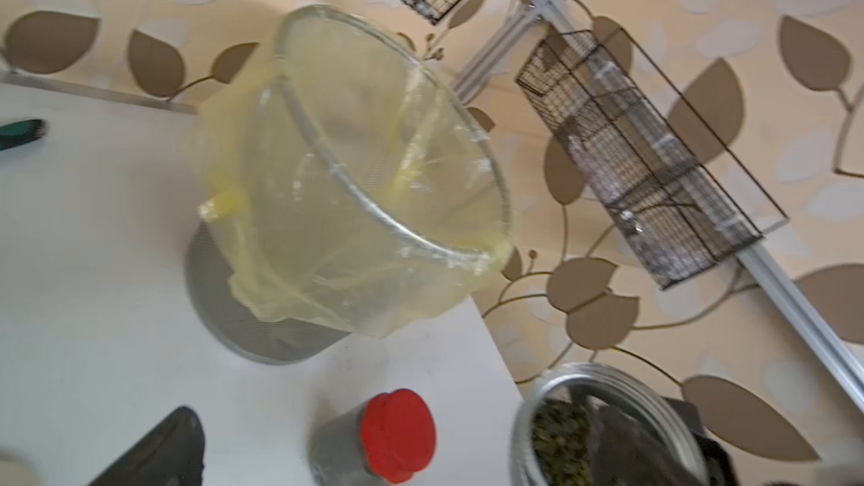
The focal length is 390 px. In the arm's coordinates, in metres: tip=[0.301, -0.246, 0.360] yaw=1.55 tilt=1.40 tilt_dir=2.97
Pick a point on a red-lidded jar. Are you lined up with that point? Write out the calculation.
Red-lidded jar: pixel (374, 445)
Going straight down, the gripper lands: below the image
Offset right in the image ≈ 0.157 m
Offset up in the image ≈ 0.097 m
Image right, in the arm's axes = (cos(yaw), sin(yaw)) = (cos(1.55), sin(1.55)) = (0.021, 1.000)
Image up, in the arm's axes = (-sin(yaw), cos(yaw)) = (-1.000, 0.021)
Move = offset right × image right + offset up × image up = 0.157 × (0.021, 1.000) + 0.097 × (-1.000, 0.021) = (-0.094, 0.159) m
Target = tip + move = (0.301, -0.246) + (-0.094, 0.159) = (0.207, -0.087) m
Length of the move = √((-0.094)² + 0.159²) = 0.185 m
Lined up (within 0.02 m)? 0.185 ≥ 0.02, so no
